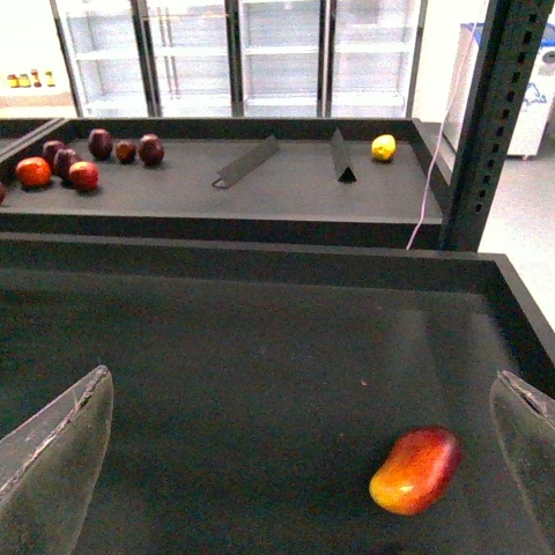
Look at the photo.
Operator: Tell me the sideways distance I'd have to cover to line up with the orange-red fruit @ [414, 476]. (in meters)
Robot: right: 0.141
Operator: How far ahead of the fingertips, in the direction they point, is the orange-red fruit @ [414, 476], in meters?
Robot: 0.222
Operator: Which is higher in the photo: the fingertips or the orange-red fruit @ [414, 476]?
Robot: the fingertips
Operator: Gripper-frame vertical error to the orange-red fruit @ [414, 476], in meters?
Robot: down: 0.325
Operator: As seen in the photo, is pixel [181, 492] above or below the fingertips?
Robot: below
